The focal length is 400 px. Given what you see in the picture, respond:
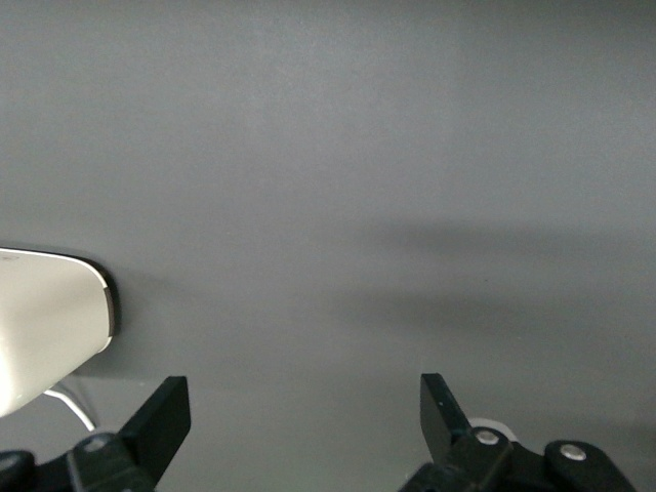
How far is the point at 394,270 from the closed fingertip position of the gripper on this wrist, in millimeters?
310

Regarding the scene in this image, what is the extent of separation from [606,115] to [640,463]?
42.5 cm

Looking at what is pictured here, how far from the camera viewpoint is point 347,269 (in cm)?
46.6

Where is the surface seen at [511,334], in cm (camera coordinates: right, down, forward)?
(21.3, 9.9, 46.5)

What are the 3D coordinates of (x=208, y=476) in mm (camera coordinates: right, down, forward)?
(-180, 331, 578)

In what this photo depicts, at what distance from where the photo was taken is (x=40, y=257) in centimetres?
48.2

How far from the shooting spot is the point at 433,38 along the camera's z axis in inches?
15.43

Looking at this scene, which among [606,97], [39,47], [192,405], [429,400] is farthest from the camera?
[192,405]

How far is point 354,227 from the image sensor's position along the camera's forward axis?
0.452m

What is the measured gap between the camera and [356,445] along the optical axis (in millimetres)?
532

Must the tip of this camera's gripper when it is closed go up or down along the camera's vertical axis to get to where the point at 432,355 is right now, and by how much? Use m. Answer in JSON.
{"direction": "down", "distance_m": 0.066}

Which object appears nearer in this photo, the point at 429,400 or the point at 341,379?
the point at 429,400

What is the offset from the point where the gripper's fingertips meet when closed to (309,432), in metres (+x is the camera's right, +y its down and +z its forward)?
(-0.020, 0.183, 0.371)

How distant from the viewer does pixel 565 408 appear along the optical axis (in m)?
0.482

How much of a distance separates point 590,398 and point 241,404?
1.444 ft

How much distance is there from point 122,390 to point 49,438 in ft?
0.521

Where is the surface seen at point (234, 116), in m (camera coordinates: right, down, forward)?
(-0.106, -0.147, 0.435)

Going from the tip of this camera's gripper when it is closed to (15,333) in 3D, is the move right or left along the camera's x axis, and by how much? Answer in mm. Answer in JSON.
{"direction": "left", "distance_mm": 286}

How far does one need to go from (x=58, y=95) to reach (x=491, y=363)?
59.5cm

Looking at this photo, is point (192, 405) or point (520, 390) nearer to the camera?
point (520, 390)

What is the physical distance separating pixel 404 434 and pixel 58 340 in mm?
424

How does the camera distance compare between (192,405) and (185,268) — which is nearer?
(185,268)

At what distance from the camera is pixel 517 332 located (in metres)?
0.464

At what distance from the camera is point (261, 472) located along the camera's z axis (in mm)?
563

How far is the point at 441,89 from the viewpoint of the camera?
1.325 feet

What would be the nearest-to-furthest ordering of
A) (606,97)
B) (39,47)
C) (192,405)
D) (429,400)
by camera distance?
(429,400) < (606,97) < (39,47) < (192,405)

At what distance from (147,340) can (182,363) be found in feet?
0.184
